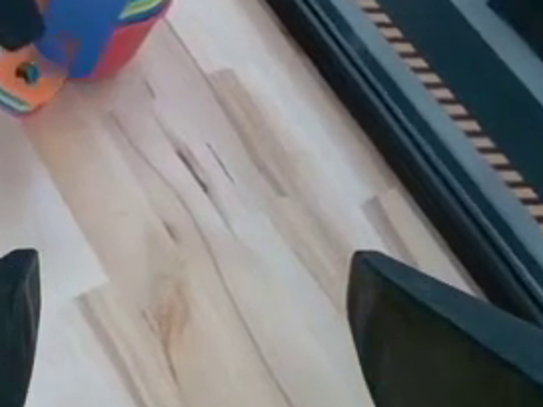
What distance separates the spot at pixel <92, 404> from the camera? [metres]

0.260 m

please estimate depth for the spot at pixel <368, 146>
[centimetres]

44.8 cm

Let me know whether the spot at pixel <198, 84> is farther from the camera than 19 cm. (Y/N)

Y

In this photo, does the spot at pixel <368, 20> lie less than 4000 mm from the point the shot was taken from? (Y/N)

Y

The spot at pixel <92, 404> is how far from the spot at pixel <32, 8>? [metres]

0.161 m

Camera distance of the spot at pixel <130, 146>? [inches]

13.6 in

